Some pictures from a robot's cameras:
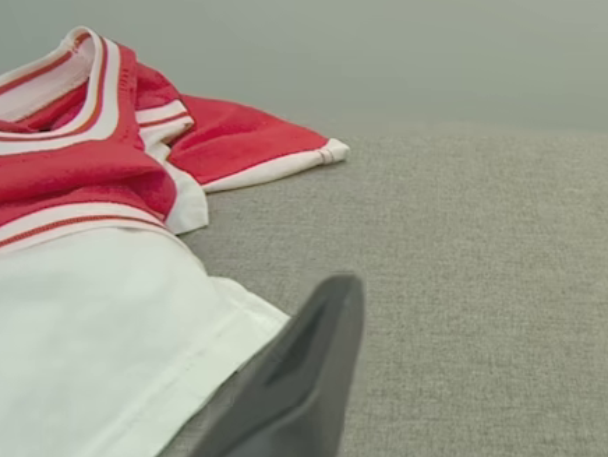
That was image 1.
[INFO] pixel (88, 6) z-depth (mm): 724
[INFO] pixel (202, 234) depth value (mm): 335
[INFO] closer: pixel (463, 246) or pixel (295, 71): pixel (463, 246)
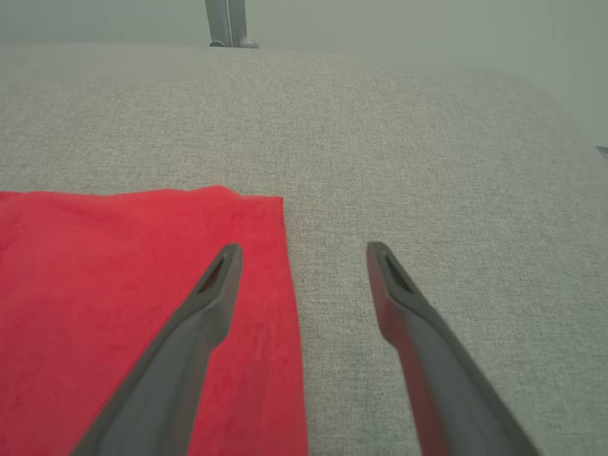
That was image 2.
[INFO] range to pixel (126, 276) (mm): 176
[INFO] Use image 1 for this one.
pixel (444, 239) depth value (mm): 319
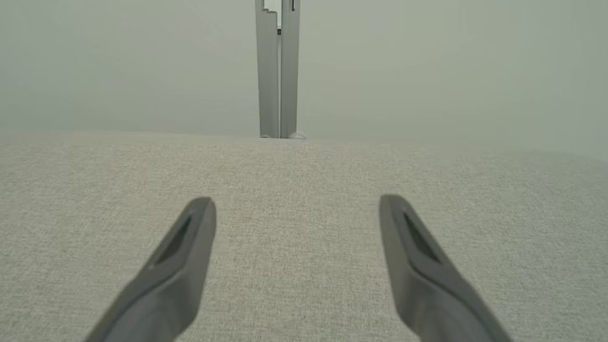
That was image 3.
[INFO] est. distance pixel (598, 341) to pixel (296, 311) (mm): 179
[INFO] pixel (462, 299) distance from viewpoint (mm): 78
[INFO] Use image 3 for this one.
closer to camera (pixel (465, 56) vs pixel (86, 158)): pixel (86, 158)
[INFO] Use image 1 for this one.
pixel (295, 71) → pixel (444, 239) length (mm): 435
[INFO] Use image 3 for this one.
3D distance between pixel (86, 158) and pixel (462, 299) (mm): 420
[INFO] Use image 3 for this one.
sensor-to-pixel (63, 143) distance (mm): 440
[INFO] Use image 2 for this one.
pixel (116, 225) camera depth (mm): 193
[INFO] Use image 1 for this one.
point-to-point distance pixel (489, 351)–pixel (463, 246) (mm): 69
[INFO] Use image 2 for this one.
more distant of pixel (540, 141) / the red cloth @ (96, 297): pixel (540, 141)
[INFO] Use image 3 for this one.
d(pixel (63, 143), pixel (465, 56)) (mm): 601
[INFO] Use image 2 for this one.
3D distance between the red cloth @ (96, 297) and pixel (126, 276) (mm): 19
